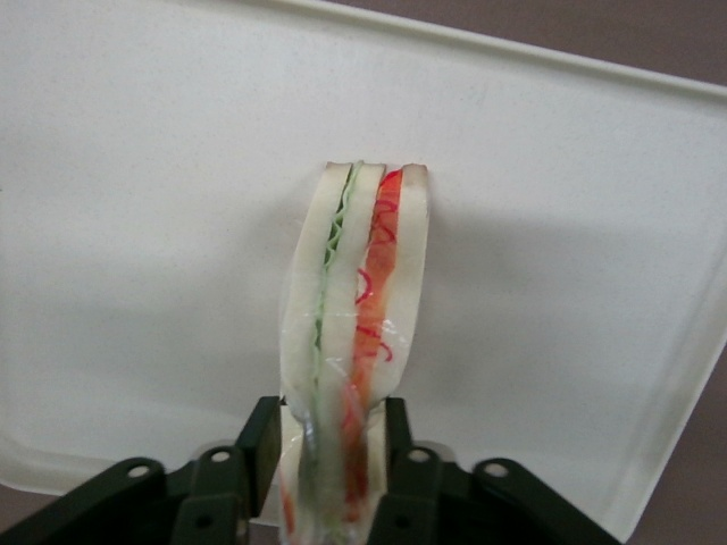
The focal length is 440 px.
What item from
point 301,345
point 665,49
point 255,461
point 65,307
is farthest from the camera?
point 65,307

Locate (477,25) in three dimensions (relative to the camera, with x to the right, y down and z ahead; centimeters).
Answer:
(4.7, -10.6, 18.4)

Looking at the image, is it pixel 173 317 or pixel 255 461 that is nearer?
pixel 255 461

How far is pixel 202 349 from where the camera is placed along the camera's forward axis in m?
0.23

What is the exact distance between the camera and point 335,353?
0.480ft

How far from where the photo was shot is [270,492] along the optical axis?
252 mm

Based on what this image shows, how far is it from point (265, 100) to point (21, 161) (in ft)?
0.38

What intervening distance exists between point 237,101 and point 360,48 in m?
0.06

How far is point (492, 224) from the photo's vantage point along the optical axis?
209mm

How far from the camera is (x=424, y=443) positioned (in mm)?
248

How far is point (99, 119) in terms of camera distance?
194 millimetres

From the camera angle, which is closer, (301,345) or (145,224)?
(301,345)

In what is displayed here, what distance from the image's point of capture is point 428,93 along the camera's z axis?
0.628 ft

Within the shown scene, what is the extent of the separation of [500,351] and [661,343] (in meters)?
0.09

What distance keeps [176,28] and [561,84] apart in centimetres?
16.6

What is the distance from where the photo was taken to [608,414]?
9.57 inches

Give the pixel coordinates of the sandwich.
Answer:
(358, 285)

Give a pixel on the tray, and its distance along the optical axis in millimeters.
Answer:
[149, 227], 209 millimeters

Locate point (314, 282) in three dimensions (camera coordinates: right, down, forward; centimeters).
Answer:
(-1.8, 0.1, 15.3)
